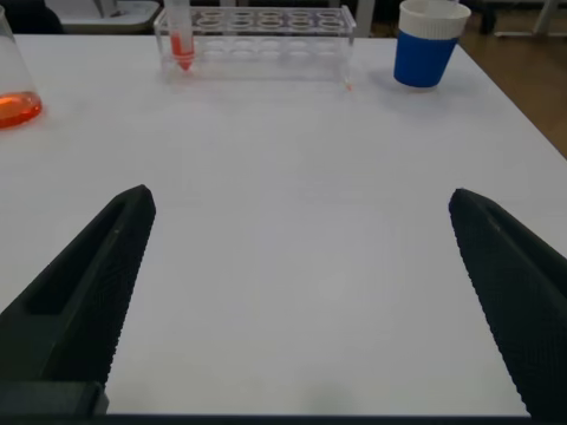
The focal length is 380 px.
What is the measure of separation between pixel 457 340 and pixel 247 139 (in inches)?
10.60

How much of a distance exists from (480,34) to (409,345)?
10.303 feet

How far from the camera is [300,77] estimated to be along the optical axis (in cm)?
50.5

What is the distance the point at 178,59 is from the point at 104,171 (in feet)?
0.654

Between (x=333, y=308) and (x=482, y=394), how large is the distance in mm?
99

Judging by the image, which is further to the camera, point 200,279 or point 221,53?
point 221,53

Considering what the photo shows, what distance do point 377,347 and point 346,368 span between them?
0.084 feet

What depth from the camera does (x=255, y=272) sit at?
0.281m

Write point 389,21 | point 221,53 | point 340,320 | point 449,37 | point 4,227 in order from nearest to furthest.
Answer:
point 340,320, point 4,227, point 449,37, point 221,53, point 389,21

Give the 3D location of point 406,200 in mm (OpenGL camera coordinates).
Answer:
(110, 11, -345)

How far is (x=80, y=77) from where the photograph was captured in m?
0.505

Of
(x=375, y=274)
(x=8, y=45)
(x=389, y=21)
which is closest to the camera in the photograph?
(x=375, y=274)

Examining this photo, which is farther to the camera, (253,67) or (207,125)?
(253,67)

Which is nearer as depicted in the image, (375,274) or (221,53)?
(375,274)

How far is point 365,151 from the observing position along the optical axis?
397 mm

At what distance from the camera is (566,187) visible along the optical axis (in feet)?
1.198

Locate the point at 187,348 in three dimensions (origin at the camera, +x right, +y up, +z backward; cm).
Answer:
(-6.0, -8.5, -23.7)

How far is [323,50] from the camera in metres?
0.486

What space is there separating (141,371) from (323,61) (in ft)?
1.369

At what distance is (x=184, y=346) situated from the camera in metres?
0.238

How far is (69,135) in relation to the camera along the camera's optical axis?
1.322ft

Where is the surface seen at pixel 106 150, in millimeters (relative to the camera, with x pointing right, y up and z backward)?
(-180, 63, -385)

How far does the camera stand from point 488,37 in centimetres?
273.9
